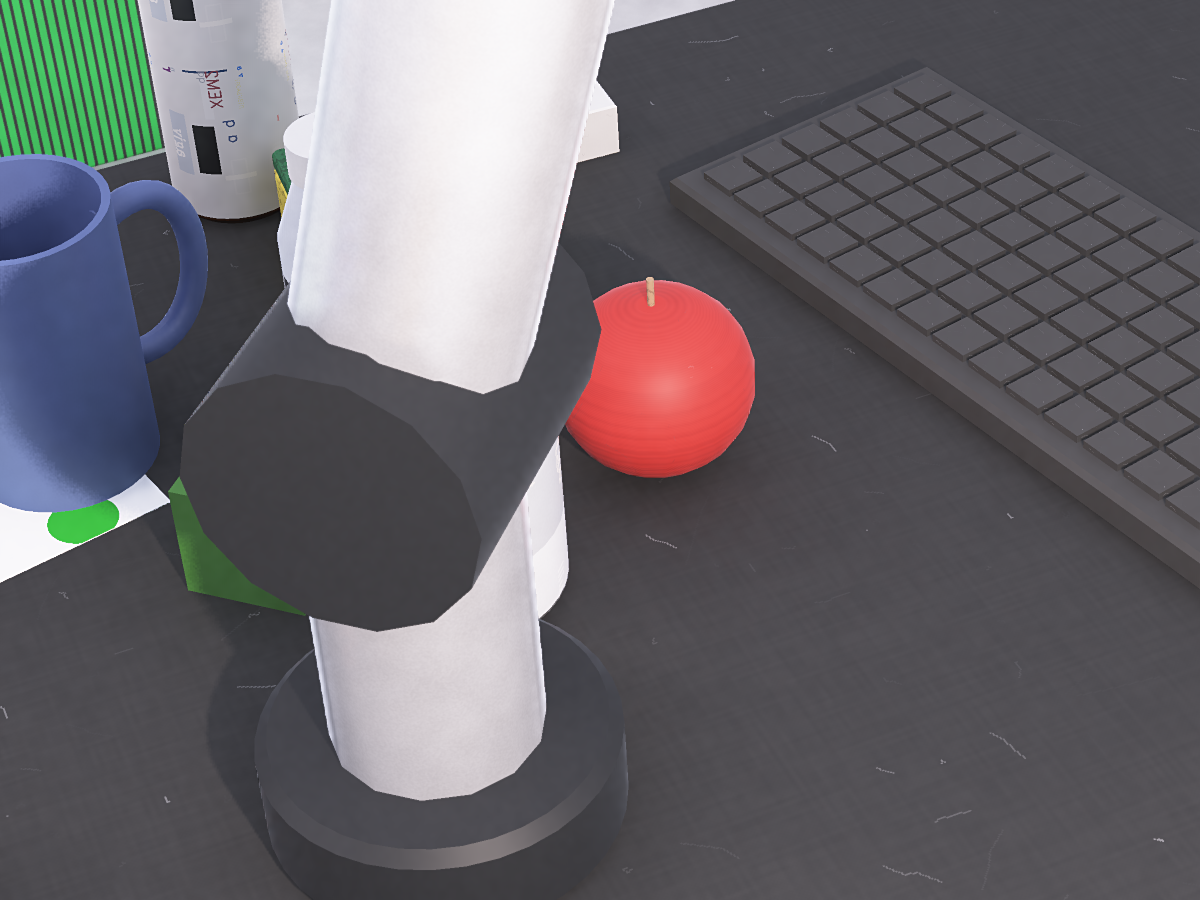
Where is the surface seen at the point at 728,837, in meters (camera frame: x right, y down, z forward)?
(0.037, 0.113, 0.768)

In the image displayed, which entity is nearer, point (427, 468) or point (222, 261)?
point (427, 468)

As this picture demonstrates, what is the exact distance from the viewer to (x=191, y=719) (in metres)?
0.818

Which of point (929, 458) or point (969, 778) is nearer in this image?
point (969, 778)

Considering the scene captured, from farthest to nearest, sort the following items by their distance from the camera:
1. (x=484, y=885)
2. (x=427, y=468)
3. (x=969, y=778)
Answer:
(x=969, y=778) → (x=484, y=885) → (x=427, y=468)

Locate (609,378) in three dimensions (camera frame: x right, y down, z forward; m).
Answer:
(0.003, -0.023, 0.857)

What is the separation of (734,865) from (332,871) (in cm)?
11.6

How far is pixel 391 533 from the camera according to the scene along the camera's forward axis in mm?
654

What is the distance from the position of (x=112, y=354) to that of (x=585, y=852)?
0.250 meters

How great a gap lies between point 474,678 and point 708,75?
1.465 ft

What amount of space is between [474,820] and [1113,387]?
0.960ft

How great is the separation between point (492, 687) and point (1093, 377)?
28.1cm

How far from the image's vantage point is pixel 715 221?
3.272 ft

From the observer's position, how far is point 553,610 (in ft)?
2.780

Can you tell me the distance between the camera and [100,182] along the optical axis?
86.8 centimetres

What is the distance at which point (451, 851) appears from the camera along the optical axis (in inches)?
28.50

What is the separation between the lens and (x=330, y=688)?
730 mm

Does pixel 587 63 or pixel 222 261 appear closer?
pixel 587 63

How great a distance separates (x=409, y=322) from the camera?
628 millimetres

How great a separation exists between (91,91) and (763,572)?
181.1 cm

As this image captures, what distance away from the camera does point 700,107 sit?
107.7 centimetres

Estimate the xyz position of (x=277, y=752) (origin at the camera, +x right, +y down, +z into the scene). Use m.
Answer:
(-0.093, 0.087, 0.756)

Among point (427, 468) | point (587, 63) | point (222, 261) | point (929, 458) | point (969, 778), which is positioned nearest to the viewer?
point (587, 63)
